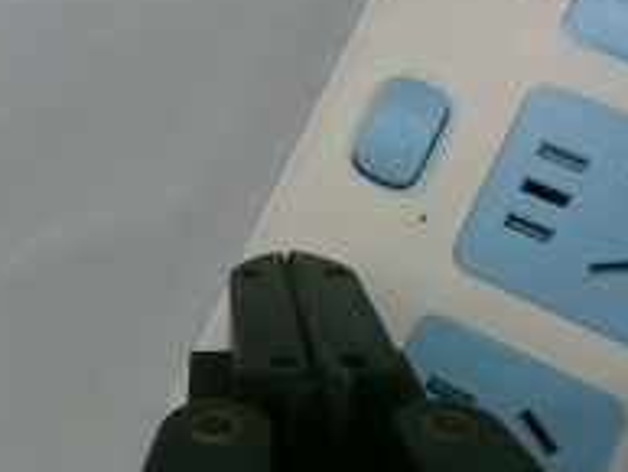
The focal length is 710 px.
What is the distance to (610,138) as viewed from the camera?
0.119 metres

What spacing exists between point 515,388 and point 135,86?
105mm

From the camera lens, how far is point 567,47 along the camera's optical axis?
12.2 centimetres

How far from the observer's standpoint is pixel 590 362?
4.46 inches

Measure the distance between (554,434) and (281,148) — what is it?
80 mm

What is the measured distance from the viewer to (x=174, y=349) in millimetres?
150

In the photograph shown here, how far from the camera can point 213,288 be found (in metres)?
0.151

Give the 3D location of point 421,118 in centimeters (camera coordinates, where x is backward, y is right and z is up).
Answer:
(-12.1, 1.7, 1.9)

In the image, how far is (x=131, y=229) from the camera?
6.13 inches

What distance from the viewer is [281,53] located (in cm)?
16.0

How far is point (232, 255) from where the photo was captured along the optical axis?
15.2cm

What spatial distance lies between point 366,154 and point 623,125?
0.040m

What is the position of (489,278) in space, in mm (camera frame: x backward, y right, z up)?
(-117, 28, -7)

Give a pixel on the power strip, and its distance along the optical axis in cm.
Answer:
[587,183], 11.8 cm

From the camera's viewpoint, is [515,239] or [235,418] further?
[515,239]

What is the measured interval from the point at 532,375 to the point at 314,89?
7.7 centimetres

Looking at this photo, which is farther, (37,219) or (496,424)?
(37,219)

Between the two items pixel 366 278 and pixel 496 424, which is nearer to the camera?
pixel 496 424
